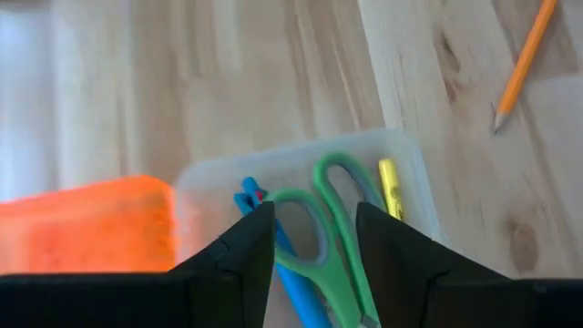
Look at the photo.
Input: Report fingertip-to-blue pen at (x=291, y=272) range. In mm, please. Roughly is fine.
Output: ~71 mm
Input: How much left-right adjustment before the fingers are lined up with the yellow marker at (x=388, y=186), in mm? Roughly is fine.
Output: Right: 48 mm
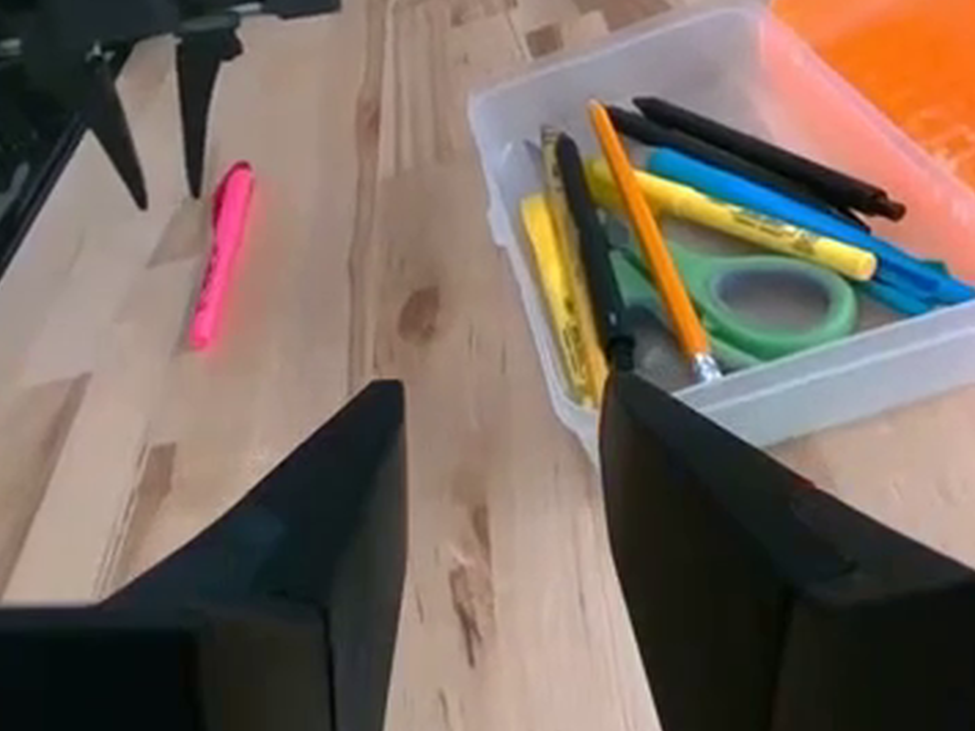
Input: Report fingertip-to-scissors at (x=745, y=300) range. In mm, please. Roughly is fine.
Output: ~203 mm
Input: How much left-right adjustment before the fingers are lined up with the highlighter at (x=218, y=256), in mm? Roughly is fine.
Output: Left: 107 mm
